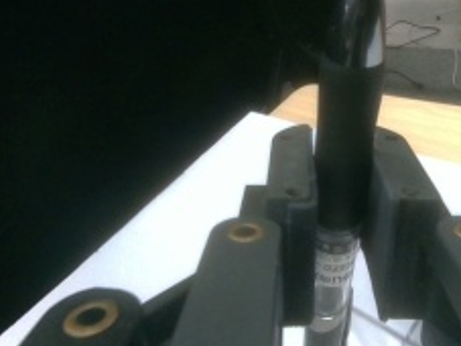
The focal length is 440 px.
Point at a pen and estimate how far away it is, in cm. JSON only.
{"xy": [352, 62], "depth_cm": 7.8}
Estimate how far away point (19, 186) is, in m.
1.018
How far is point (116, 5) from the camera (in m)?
1.105
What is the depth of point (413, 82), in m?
1.698
